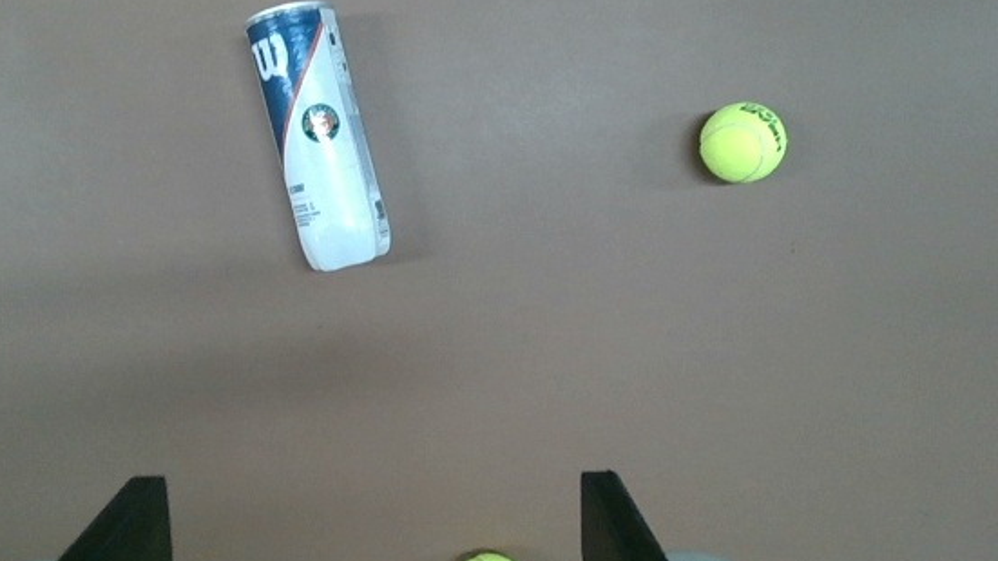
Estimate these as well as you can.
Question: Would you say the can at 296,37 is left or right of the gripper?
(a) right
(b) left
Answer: (b)

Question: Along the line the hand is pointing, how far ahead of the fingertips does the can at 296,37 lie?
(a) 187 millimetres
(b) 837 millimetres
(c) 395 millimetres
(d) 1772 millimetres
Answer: (c)

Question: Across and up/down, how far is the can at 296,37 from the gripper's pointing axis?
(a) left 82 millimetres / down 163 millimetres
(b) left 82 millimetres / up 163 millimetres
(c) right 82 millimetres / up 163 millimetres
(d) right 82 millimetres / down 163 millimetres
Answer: (b)

